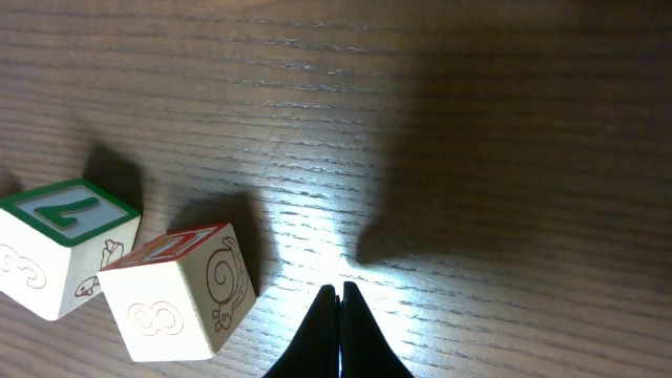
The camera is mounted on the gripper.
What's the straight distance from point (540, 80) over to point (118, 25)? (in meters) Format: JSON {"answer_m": 0.124}
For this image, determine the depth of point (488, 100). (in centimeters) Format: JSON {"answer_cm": 8.7}
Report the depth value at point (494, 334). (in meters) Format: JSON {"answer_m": 0.102}
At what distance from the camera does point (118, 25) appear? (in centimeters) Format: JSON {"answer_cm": 10.7}
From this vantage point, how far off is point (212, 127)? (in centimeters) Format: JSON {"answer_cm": 10.8}
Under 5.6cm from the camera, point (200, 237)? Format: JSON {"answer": false}
